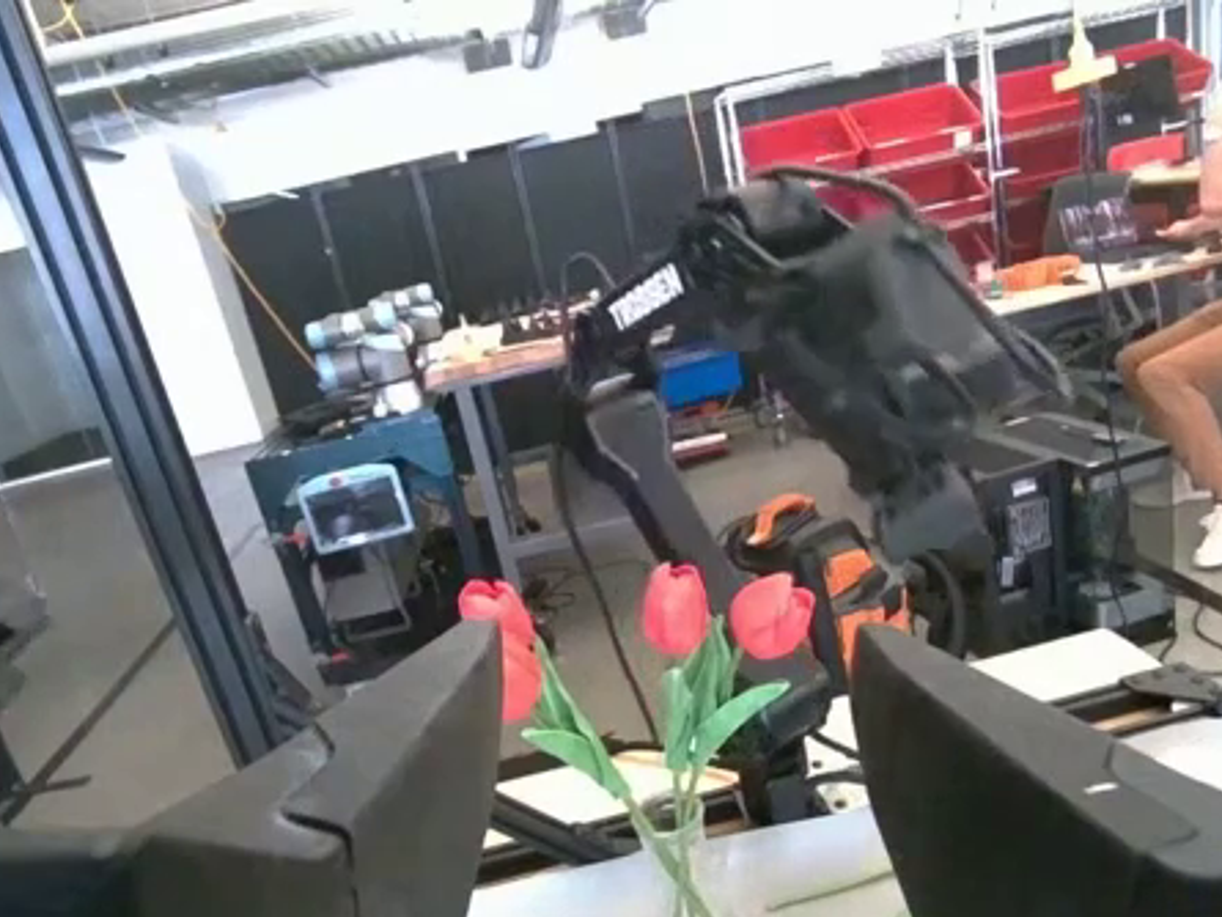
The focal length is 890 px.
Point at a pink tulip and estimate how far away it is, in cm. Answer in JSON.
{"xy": [775, 605], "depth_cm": 46.2}
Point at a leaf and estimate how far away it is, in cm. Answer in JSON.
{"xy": [734, 715], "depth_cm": 47.9}
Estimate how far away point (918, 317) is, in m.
0.45
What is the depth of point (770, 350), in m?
0.51
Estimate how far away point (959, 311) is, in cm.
45.6
